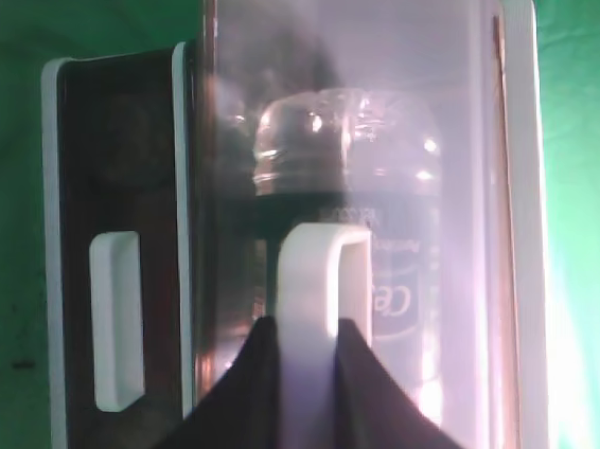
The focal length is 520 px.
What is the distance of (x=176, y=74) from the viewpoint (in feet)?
1.034

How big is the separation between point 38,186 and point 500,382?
28.9cm

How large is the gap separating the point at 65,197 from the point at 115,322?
0.092 metres

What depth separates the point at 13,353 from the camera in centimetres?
30.6

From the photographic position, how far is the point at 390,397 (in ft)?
0.276

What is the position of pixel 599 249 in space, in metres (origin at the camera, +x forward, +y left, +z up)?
(0.431, -0.247, -0.020)

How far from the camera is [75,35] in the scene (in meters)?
0.369

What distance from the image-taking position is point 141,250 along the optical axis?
0.318m

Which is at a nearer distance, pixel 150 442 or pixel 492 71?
pixel 492 71

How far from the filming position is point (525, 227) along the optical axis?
0.848 ft

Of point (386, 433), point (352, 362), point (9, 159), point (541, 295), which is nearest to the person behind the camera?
point (386, 433)

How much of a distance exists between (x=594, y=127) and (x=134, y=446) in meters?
0.427

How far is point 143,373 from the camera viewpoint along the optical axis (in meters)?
0.316

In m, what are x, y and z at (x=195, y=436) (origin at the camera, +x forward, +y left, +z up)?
(0.072, 0.014, -0.029)

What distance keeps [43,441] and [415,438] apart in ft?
1.050

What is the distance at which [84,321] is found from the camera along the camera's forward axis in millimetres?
325

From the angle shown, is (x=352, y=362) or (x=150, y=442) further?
(x=150, y=442)

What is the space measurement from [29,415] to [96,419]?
0.038 metres

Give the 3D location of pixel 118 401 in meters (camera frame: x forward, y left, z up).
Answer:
(0.293, 0.099, -0.097)

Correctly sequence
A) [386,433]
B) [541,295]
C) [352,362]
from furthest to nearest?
[541,295]
[352,362]
[386,433]

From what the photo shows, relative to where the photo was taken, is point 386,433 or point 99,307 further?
point 99,307

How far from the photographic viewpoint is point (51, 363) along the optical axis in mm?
330
